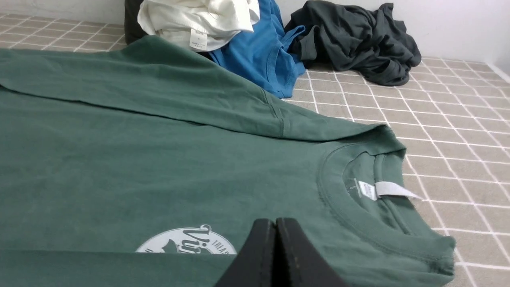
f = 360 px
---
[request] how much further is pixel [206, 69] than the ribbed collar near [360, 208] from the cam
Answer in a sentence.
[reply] The depth of pixel [206, 69] exceeds that of the ribbed collar near [360, 208] by 7 inches.
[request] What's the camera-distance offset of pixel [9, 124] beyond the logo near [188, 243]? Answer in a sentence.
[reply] From the viewpoint, pixel [9, 124] is farther than the logo near [188, 243] by approximately 4 inches.
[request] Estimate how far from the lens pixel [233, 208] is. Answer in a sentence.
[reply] From the viewpoint of this photo, pixel [233, 208] is 14 inches away.
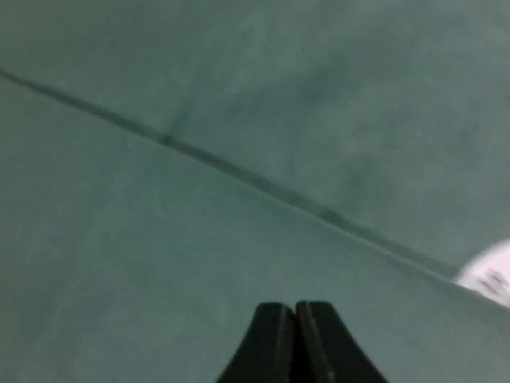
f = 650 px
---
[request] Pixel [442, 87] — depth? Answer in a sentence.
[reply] Pixel [442, 87] lies at roughly 9 inches from the camera.
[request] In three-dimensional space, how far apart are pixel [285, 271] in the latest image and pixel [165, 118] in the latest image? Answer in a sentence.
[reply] The segment joining pixel [285, 271] in the latest image and pixel [165, 118] in the latest image has a length of 3 inches.
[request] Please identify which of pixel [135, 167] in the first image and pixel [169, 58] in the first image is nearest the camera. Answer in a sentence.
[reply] Of the two, pixel [135, 167] in the first image and pixel [169, 58] in the first image, the one nearest the camera is pixel [135, 167] in the first image.
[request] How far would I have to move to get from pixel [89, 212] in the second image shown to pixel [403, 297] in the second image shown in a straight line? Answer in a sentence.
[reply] Between pixel [89, 212] in the second image shown and pixel [403, 297] in the second image shown, the distance is 4 inches.
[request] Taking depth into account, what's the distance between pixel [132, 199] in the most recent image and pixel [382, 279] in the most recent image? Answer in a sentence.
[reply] Taking depth into account, pixel [132, 199] in the most recent image and pixel [382, 279] in the most recent image are 3 inches apart.
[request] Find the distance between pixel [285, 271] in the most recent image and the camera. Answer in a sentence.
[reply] The camera is separated from pixel [285, 271] in the most recent image by 9 inches.
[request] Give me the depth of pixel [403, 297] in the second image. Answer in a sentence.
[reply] Pixel [403, 297] in the second image lies at roughly 8 inches from the camera.
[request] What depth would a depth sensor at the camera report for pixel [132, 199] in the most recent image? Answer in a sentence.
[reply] The distance from the camera to pixel [132, 199] in the most recent image is 9 inches.
